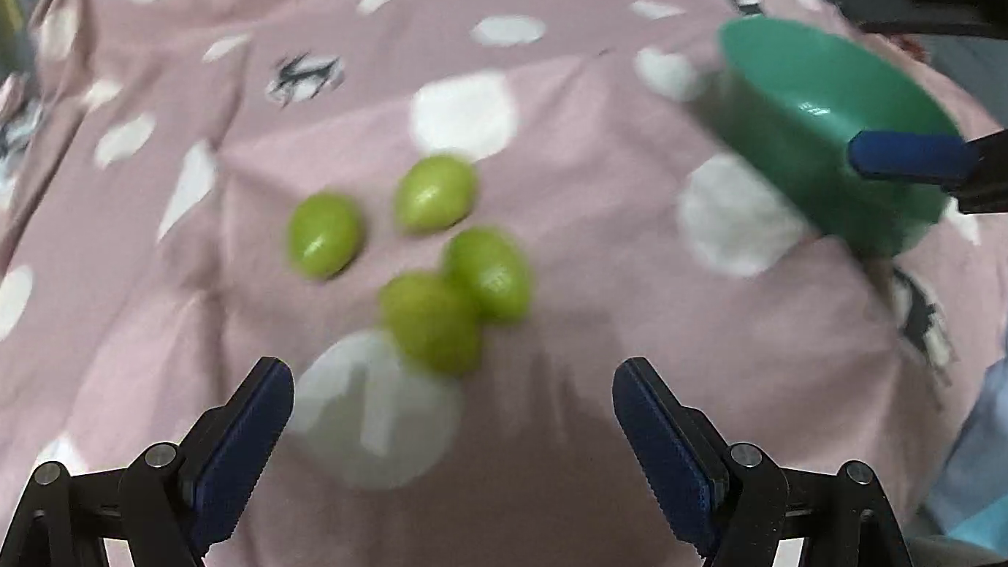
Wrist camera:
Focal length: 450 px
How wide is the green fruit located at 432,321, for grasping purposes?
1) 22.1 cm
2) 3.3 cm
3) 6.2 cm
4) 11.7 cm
2) 3.3 cm
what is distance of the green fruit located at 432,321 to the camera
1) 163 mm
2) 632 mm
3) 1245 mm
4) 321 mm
1) 163 mm
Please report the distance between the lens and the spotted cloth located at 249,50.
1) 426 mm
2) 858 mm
1) 426 mm
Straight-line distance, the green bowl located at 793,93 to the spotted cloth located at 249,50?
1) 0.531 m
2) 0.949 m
1) 0.531 m
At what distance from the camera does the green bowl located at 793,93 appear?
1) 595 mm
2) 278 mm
2) 278 mm
